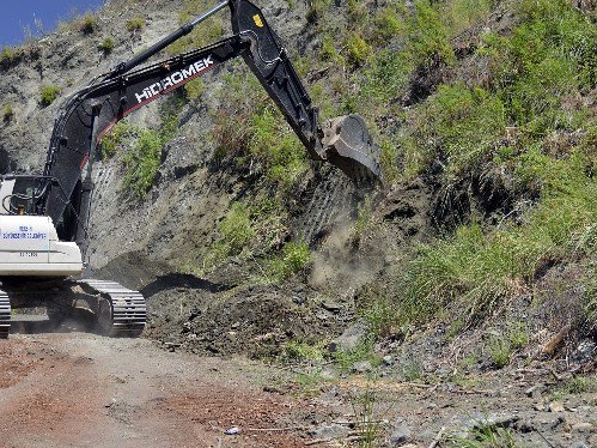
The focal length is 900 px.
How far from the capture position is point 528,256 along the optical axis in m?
9.99

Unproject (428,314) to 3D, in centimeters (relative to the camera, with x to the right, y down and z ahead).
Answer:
(153, 106, 1063)

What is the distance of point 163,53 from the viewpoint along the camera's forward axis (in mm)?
25722

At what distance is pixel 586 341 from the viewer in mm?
7969

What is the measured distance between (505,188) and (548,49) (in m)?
3.09

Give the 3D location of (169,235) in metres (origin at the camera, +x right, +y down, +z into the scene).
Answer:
(-2.83, 0.25, 19.68)

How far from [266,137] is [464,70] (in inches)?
190

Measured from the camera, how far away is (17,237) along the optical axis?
1350cm

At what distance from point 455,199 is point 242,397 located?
590cm

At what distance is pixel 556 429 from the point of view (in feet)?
17.9

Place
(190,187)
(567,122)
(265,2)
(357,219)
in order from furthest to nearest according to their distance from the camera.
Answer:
(265,2)
(190,187)
(357,219)
(567,122)

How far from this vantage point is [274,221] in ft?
56.5

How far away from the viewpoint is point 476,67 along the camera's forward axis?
15.8 meters

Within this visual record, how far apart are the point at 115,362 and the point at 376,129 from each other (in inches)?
298

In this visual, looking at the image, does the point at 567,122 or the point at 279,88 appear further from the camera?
the point at 279,88

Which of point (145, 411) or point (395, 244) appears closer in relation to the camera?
point (145, 411)

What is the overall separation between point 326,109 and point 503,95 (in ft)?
17.0

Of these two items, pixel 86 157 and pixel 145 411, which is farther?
pixel 86 157

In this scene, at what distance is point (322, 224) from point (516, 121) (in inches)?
159

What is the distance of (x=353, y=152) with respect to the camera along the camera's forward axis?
14.9 meters

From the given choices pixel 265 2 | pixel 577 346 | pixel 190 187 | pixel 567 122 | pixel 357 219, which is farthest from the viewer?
pixel 265 2

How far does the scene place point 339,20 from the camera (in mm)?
22417

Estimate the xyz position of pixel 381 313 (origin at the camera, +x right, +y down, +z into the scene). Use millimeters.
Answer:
(1013, 1095, 11131)
